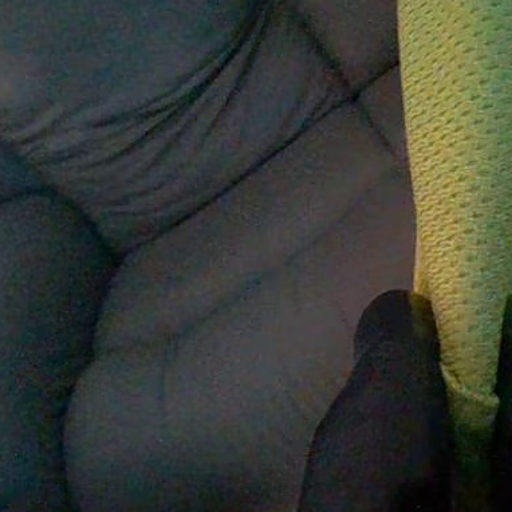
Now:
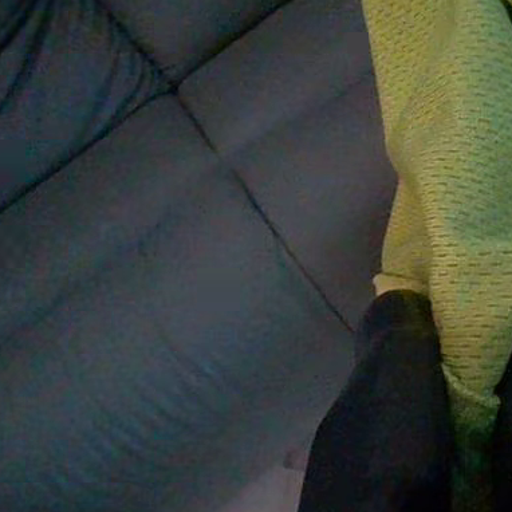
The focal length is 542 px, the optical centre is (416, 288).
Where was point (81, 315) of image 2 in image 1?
[274, 291]
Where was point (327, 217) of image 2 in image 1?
hidden
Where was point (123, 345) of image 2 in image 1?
[309, 320]
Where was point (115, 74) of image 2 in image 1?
[310, 84]
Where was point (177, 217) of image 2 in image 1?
[359, 211]
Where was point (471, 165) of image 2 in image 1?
moved
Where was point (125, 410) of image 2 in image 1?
[305, 379]
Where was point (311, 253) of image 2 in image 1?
hidden
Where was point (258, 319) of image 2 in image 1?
hidden
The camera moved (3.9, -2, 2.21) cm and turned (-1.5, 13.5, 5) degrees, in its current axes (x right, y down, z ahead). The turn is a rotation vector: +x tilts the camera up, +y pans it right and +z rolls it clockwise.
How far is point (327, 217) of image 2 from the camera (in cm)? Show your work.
Match in image 1: hidden, so can't triangulate
Depth ≈ 54.9 cm
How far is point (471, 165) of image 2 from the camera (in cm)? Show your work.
Match in image 1: it moved, so can't triangulate
Depth ≈ 7.0 cm
